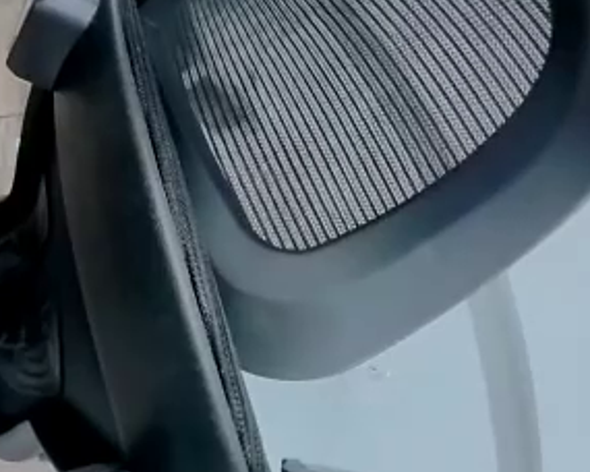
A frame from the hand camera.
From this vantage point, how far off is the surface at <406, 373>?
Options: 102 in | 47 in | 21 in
47 in
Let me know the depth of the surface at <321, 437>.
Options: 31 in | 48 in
48 in
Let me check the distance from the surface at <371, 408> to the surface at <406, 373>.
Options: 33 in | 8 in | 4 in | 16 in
8 in
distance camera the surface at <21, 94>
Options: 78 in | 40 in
40 in
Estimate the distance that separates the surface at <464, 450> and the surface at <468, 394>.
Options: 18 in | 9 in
9 in
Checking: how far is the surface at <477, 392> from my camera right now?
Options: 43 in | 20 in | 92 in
43 in
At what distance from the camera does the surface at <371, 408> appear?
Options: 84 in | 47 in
47 in
